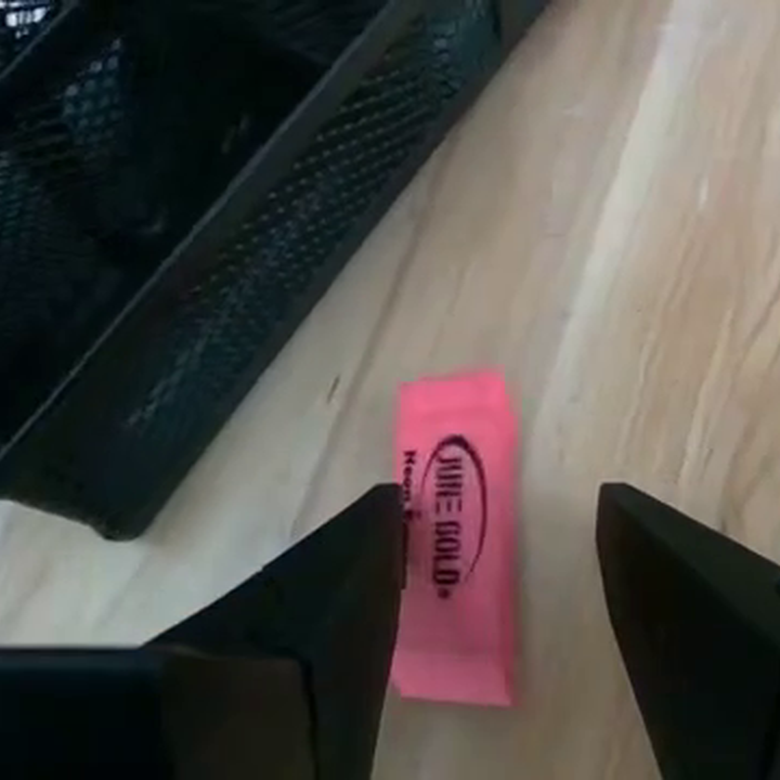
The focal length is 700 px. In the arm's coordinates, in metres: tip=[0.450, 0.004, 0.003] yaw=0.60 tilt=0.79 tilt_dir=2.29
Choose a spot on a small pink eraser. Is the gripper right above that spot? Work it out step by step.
Small pink eraser: pixel (458, 531)
Spot straight below the gripper: (505, 519)
Error right in the image ≈ -0.008 m
Error up in the image ≈ -0.002 m
Image right, in the arm's axes = (cos(yaw), sin(yaw)) = (cos(0.60), sin(0.60)) = (0.825, 0.565)
Image up, in the arm's axes = (-sin(yaw), cos(yaw)) = (-0.565, 0.825)
Move = error right * image right + error up * image up = -0.008 * (0.825, 0.565) + (-0.002) * (-0.565, 0.825) = (-0.005, -0.006) m
New position = tip + move = (0.450, 0.004) + (-0.005, -0.006) = (0.445, -0.002) m
Length of the move = sqrt((-0.005)^2 + (-0.006)^2) = 0.008 m
Lined up (within 0.02 m)? 0.008 < 0.02, so yes
